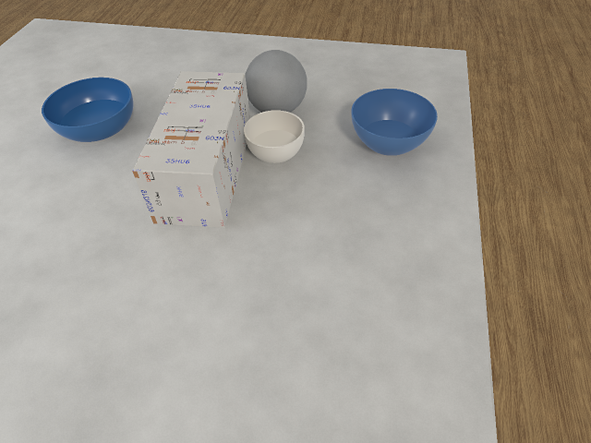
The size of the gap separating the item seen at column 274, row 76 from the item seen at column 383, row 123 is 55 mm.
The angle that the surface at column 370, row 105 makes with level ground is 68 deg.
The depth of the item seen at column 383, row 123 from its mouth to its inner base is 29 mm.
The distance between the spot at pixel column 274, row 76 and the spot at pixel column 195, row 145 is 129 mm.
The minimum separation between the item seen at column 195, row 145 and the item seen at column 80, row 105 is 63 mm.
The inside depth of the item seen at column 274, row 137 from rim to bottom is 20 mm.
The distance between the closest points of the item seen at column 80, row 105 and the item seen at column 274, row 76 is 121 mm.
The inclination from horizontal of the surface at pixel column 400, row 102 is 69 deg.
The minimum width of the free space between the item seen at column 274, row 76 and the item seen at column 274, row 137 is 5 mm.
